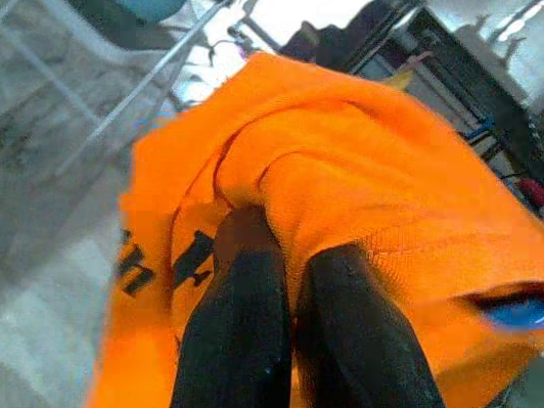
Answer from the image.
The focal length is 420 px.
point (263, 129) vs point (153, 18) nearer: point (263, 129)
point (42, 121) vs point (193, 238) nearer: point (193, 238)
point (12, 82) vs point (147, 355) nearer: point (147, 355)
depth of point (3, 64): 116 centimeters
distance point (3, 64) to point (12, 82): 7 centimeters
